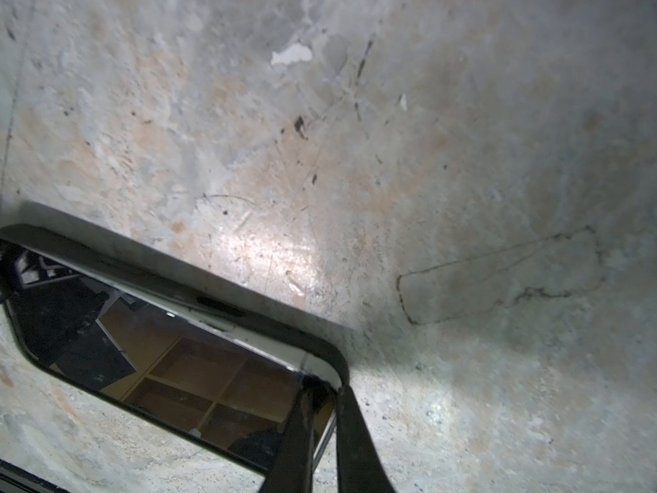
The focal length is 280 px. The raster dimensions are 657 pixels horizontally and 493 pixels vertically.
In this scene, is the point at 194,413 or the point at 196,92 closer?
the point at 196,92

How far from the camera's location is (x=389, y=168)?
7.8 centimetres

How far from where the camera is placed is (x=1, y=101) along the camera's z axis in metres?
0.10

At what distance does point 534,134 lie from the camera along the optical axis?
0.07 metres

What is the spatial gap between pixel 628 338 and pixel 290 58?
0.12 meters

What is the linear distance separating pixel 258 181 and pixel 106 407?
157 mm

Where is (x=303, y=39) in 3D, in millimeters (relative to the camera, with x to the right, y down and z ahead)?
(-7, -50, 71)

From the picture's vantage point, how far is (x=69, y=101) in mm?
90

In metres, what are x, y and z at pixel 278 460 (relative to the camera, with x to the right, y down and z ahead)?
(-0.012, 0.046, 0.064)

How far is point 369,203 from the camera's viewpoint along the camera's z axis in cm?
8.3

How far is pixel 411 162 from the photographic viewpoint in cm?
7.7

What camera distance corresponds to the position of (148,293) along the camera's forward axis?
0.332ft

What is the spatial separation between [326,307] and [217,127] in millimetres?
66

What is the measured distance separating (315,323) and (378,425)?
0.05m

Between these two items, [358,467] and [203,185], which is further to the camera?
[203,185]

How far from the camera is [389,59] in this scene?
69 mm
